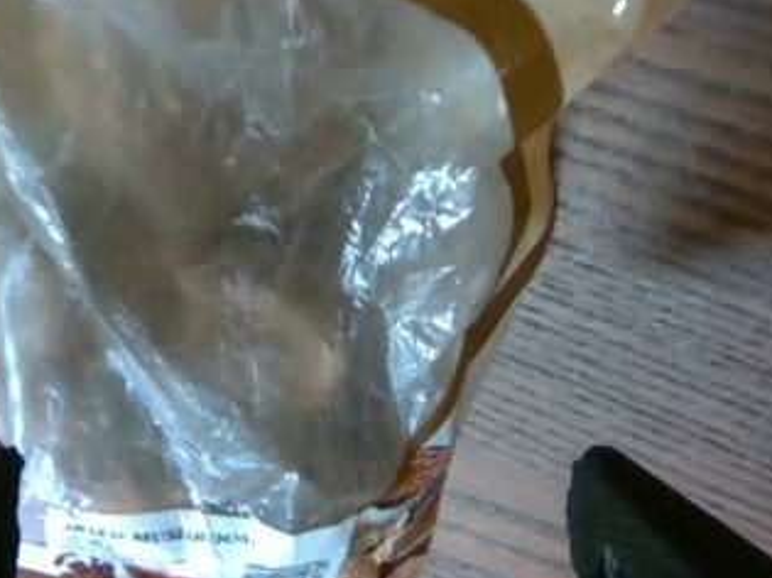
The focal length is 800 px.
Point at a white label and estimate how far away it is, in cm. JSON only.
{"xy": [224, 549], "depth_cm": 11.8}
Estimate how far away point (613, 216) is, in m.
0.107
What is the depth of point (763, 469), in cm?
11.7
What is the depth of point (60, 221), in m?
0.094
